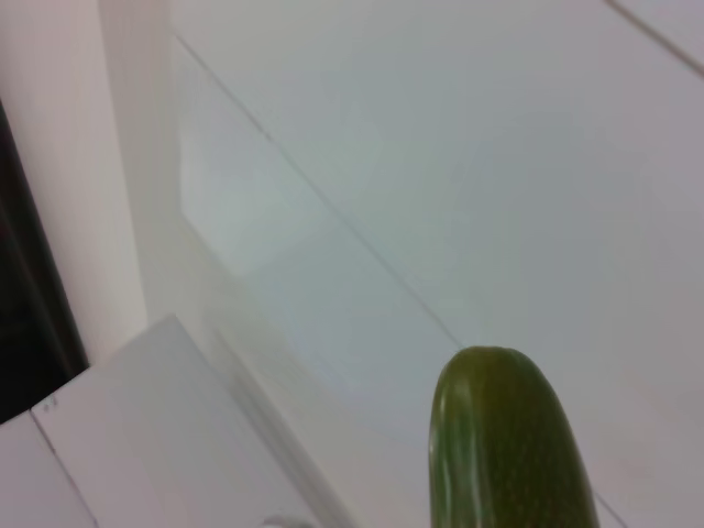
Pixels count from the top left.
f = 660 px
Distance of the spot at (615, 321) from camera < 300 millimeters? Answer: Nope.
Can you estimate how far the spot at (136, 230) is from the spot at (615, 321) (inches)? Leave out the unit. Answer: 38.7
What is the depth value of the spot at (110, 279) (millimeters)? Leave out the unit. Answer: 1598
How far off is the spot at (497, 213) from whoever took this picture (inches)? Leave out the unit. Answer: 20.1
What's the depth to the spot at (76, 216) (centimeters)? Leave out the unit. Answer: 155.7
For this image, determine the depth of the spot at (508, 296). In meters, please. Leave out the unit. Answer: 0.547
